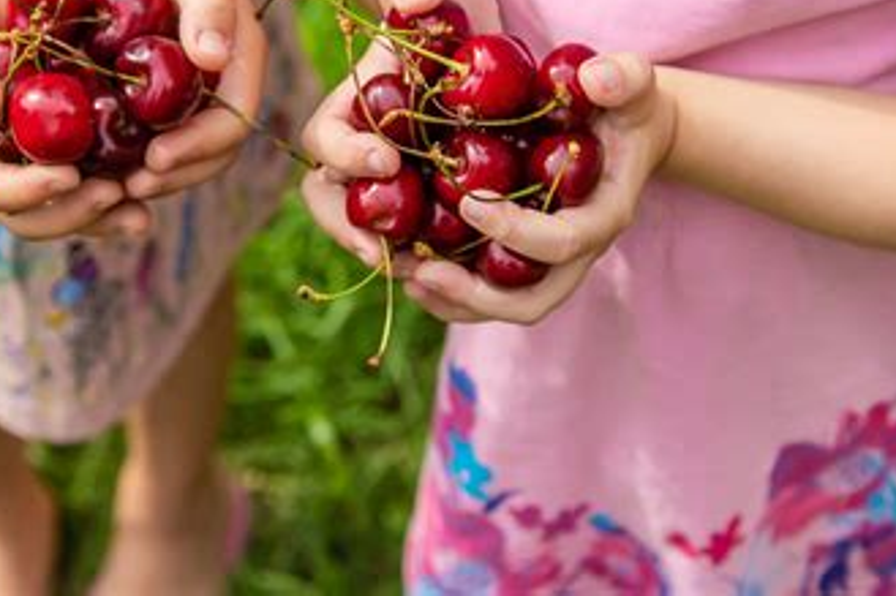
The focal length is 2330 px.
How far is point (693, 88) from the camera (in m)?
0.673
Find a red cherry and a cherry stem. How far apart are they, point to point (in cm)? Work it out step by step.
Red cherry: at (488, 77), depth: about 62.3 cm
Cherry stem: at (385, 31), depth: about 63.5 cm
Gap in the image plane: about 3.0 cm
Depth gap = 63.5 - 62.3 = 1.2 cm
Distance = sqrt(gap in the image plane^2 + depth gap^2) = sqrt(3.0^2 + 1.2^2) = 3.2 cm
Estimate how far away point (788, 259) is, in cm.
72.6
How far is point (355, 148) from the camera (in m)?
0.644
